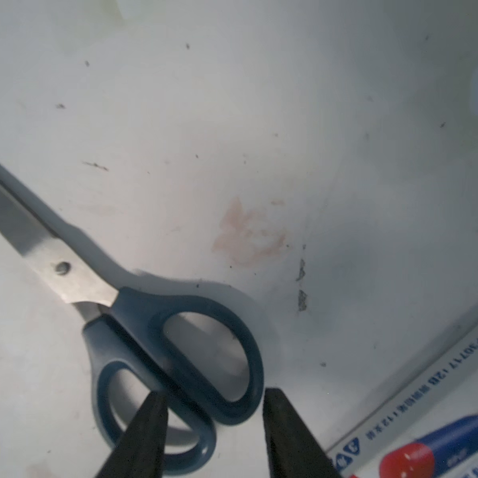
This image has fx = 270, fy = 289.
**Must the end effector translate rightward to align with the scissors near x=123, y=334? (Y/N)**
N

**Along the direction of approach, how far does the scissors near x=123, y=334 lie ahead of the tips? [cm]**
1.8cm

